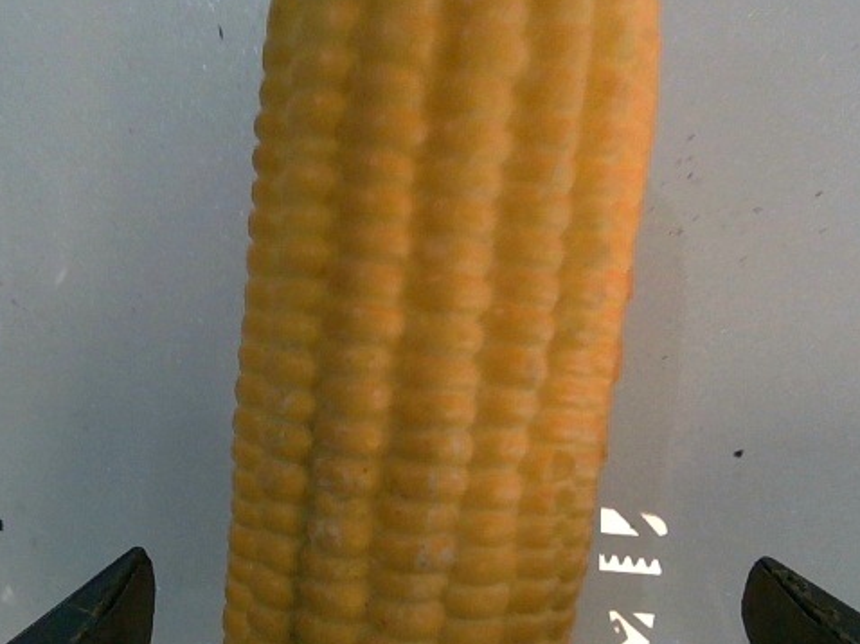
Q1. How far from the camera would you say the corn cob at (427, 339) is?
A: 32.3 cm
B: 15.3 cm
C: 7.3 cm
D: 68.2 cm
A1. C

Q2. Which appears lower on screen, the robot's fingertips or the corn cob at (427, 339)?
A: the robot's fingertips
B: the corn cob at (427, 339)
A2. A

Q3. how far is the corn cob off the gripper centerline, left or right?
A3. 0.4 cm left.

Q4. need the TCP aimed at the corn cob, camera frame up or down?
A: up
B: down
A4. A

